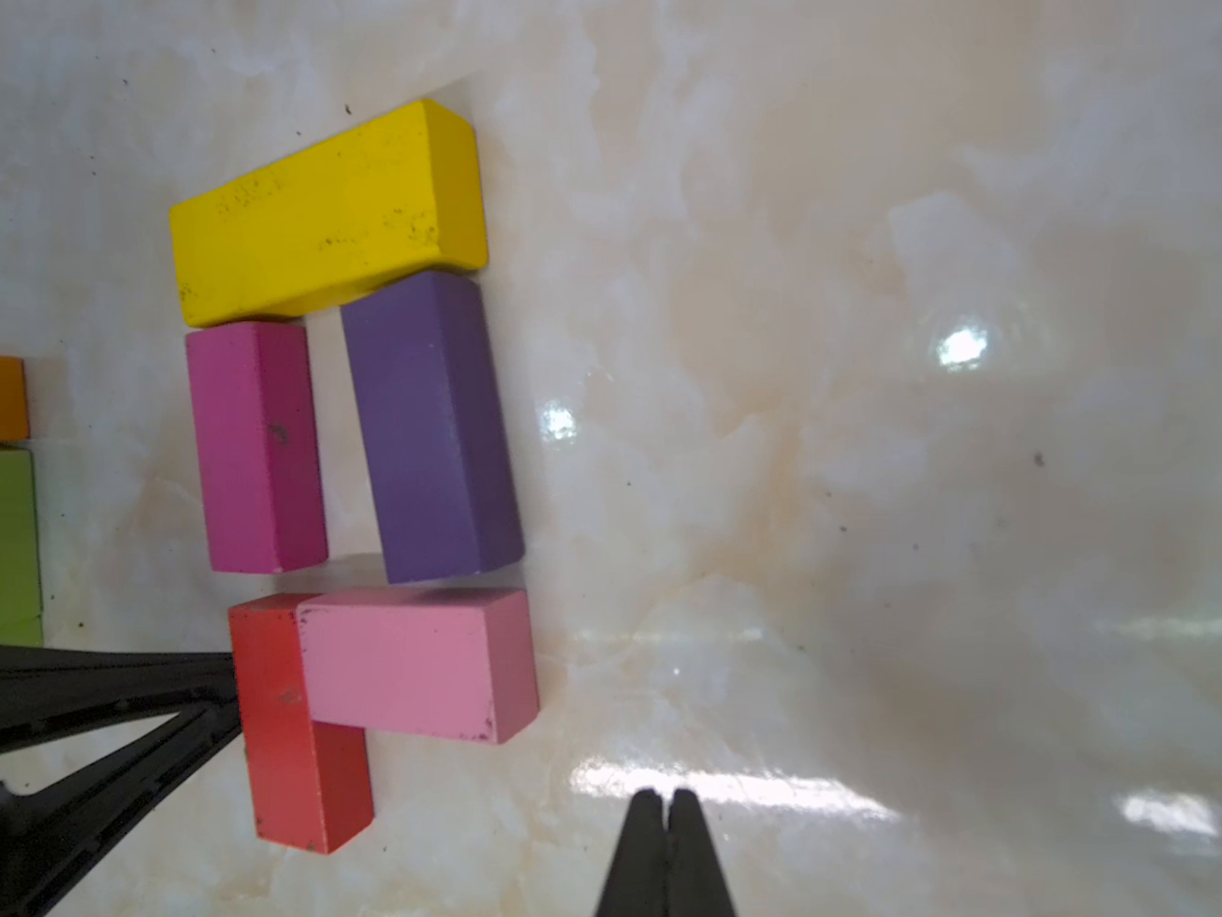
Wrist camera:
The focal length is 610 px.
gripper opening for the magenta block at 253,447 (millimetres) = 32
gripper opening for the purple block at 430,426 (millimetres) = 32
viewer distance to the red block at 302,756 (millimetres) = 160
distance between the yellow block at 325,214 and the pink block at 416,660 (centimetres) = 10
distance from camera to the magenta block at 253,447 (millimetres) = 157
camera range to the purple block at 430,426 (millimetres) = 133
